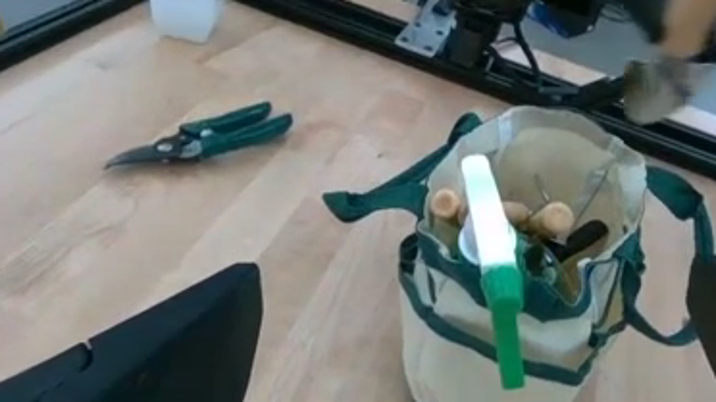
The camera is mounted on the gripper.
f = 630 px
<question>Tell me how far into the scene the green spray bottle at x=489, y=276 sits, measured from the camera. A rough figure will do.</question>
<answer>Roughly 24 cm</answer>
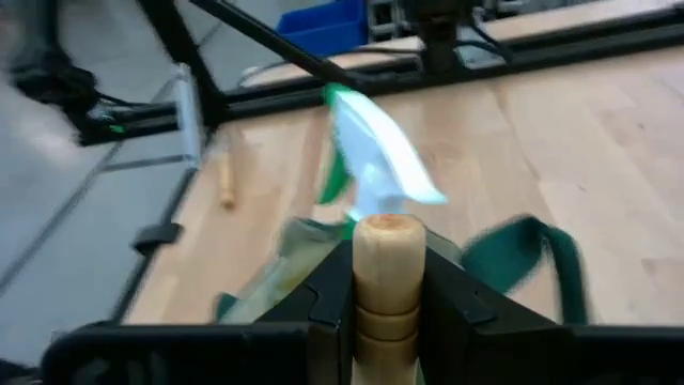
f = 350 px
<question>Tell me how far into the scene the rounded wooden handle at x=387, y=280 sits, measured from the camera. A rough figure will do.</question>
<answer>Roughly 8 cm</answer>
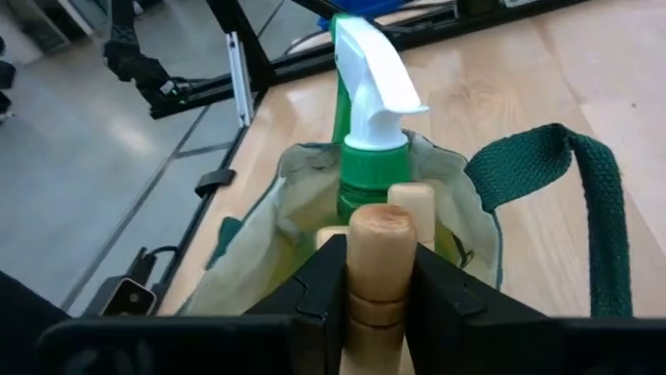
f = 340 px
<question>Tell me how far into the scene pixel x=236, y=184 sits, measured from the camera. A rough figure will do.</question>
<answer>Roughly 45 cm</answer>
